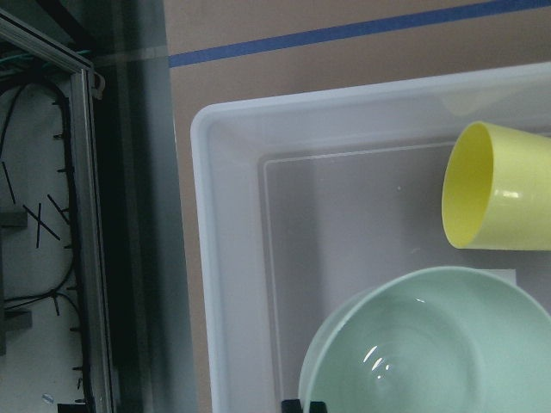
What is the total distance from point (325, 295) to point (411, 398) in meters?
0.09

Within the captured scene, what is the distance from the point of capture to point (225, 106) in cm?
20.9

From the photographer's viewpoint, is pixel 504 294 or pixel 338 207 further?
pixel 338 207

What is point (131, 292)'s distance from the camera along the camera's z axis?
3.927 feet

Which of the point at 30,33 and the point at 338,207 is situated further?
the point at 30,33

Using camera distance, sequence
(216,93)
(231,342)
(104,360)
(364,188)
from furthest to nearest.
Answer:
(104,360)
(216,93)
(364,188)
(231,342)

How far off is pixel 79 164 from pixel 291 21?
3.489 feet

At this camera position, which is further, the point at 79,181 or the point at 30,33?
the point at 79,181

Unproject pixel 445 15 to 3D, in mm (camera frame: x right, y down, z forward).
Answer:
(120, -138, 283)

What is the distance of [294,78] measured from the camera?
0.995 ft

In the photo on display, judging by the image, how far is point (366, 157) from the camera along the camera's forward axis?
0.953 feet

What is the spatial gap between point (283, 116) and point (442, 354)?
0.16 m

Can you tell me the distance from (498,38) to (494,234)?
149 millimetres

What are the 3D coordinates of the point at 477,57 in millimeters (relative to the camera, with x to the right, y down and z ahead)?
(141, -106, 279)

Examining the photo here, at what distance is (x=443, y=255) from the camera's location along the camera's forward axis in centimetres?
27.8

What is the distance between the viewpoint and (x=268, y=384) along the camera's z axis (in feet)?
0.98

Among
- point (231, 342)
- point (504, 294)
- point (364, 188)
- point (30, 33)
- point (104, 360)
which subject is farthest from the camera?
point (104, 360)

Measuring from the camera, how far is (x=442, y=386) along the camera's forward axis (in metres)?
0.23

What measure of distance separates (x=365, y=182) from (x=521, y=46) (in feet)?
0.46

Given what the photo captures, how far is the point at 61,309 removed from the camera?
1184mm

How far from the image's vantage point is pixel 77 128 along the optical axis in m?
1.19

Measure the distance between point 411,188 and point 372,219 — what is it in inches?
1.36

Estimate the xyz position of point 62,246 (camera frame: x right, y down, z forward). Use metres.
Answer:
(-0.632, 0.112, 1.185)
